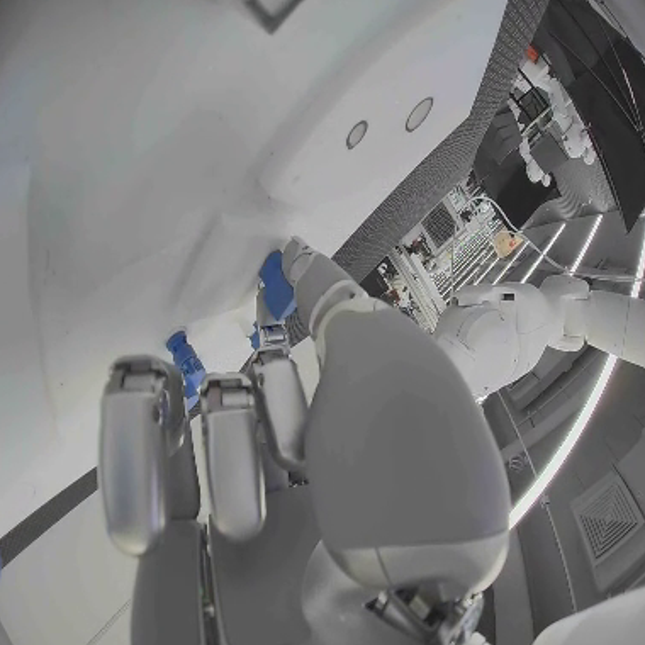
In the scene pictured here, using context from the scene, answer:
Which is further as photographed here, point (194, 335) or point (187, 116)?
point (194, 335)

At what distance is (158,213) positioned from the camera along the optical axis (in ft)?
0.19

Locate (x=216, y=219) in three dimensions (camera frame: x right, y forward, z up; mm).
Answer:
(-41, 81, 32)

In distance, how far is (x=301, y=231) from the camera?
0.14 meters

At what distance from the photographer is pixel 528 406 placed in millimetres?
2570

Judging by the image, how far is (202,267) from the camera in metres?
0.10

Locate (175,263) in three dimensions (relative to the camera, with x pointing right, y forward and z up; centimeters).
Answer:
(-5.9, 8.2, 2.0)

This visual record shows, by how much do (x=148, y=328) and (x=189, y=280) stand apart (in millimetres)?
31

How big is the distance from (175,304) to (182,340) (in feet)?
0.11

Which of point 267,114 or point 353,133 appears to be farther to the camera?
point 353,133

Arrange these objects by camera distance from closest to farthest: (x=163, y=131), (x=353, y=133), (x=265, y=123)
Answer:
(x=163, y=131), (x=265, y=123), (x=353, y=133)

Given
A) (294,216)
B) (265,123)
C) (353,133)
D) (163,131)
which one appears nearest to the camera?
(163,131)

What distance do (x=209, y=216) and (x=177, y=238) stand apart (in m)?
0.01

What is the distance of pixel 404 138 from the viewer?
0.12m

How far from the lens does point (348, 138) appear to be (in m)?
0.09

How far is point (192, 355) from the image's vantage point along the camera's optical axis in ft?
0.43

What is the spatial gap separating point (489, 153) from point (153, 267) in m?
2.36

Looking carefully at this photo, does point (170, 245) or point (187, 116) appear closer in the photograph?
point (187, 116)

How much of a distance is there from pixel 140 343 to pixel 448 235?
3.20 metres

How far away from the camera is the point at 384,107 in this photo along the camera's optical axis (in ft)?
0.28

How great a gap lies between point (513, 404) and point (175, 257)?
4.22m

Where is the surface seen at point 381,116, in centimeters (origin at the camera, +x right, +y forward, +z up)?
(2.7, 9.1, 7.8)

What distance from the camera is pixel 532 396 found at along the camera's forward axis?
2566mm
